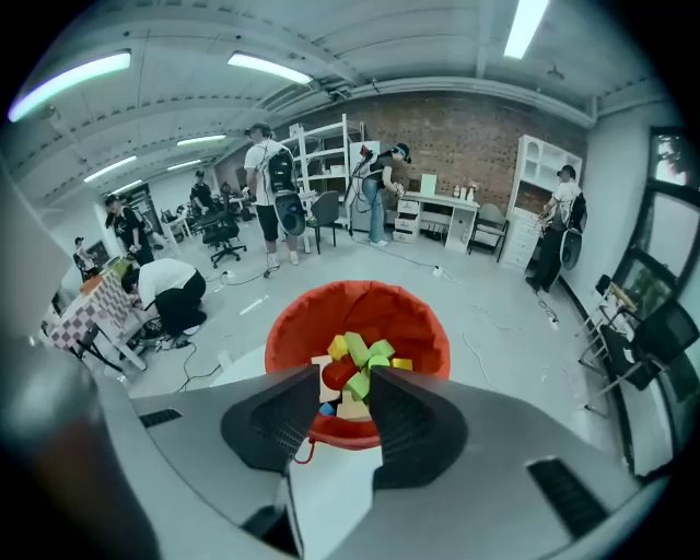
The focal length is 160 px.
Q: What is the Euclidean distance between the spot at pixel (280,135) and the spot at pixel (408,226)? Report lengths in meters. Format: JSON
A: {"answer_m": 3.57}
Q: What is the Euclidean distance between the spot at pixel (330,232) and the spot at pixel (391,311)? Report lengths in meters. Format: JSON
A: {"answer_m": 2.83}
Q: What is the Euclidean distance between the spot at pixel (450,213) and the spot at pixel (454,348)? Report lengths in meters. Format: JSON
A: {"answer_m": 2.24}
Q: Can you tell if the spot at pixel (454,348) is more than 0.7 m away from the camera? Format: JSON
A: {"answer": true}
